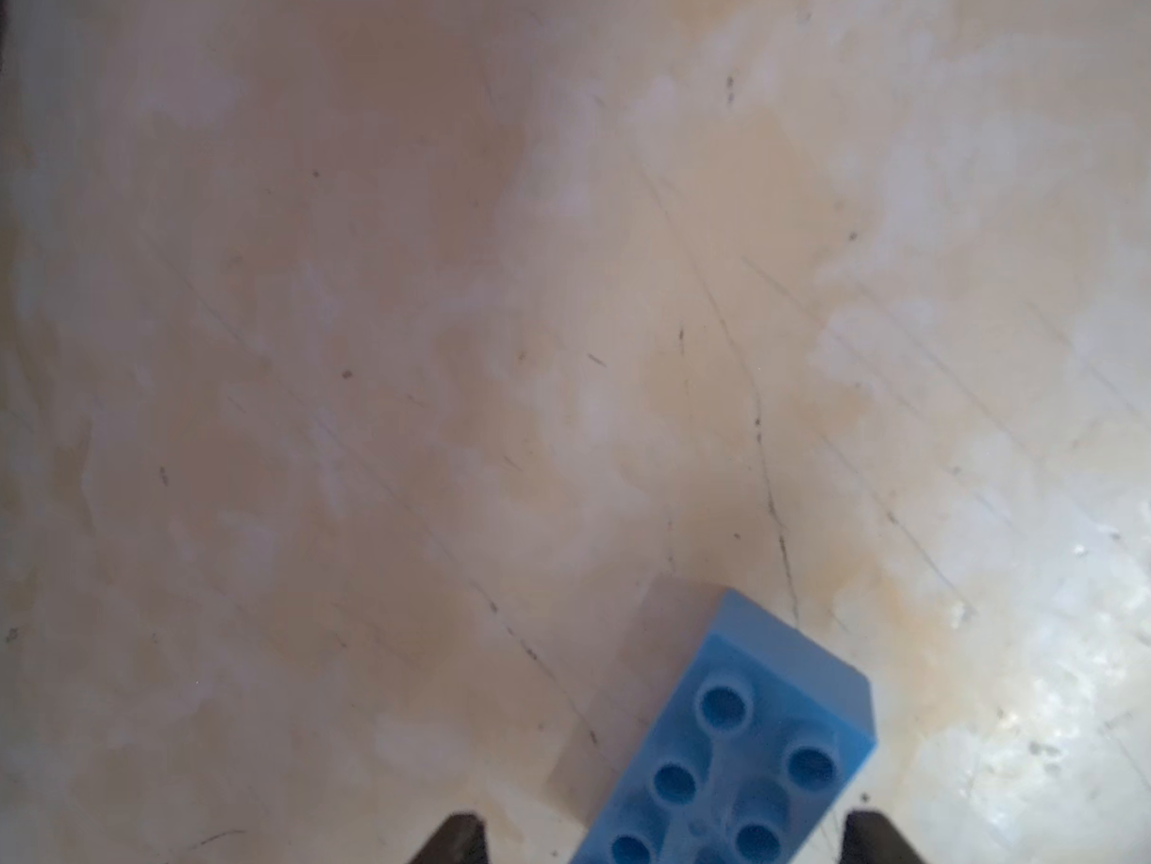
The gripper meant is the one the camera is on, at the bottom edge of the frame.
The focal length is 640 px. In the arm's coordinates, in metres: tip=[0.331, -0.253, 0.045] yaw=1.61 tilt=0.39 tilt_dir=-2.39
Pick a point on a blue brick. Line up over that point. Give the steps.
Blue brick: pixel (714, 790)
Going straight down, the gripper lands at: (681, 789)
Gap right in the image ≈ 0.005 m
Gap up in the image ≈ -0.001 m
Image right, in the arm's axes = (cos(yaw), sin(yaw)) = (cos(1.61), sin(1.61)) = (-0.039, 0.999)
Image up, in the arm's axes = (-sin(yaw), cos(yaw)) = (-0.999, -0.039)
Move = gap right × image right + gap up × image up = 0.005 × (-0.039, 0.999) + (-0.001) × (-0.999, -0.039) = (0.001, 0.005) m
New position = tip + move = (0.331, -0.253) + (0.001, 0.005) = (0.332, -0.248) m
Length of the move = √(0.001² + 0.005²) = 0.005 m
Lined up already (within 0.02 m)? 0.005 < 0.02, so yes
